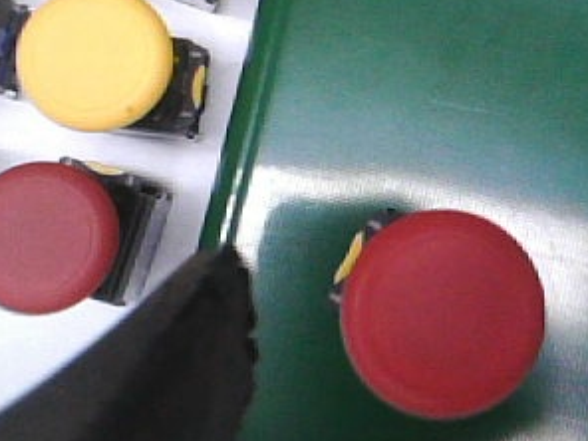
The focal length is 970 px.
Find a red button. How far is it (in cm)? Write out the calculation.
Pixel: (443, 294)
Edge pixels: (442, 211), (442, 418)
Span in pixels = 418 - 211 = 207 px
Real span ~ 3.5 cm
Distance from the camera = focal length * real span / span in pixels = 970 * 3.5 / 207 = 16.4 cm
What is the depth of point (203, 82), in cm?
29.2
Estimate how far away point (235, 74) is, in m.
0.326
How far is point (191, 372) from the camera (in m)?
0.102
